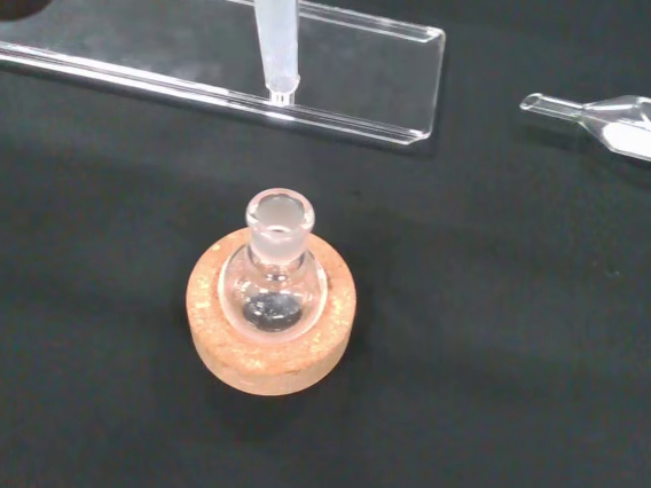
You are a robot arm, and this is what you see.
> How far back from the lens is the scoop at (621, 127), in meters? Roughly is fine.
0.42 m
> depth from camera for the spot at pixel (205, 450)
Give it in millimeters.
307 mm
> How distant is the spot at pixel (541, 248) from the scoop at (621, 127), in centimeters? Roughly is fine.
10 cm
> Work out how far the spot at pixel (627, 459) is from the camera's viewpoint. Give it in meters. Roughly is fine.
0.32 m
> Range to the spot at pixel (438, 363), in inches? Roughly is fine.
13 in
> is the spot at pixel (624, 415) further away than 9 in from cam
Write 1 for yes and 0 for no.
1
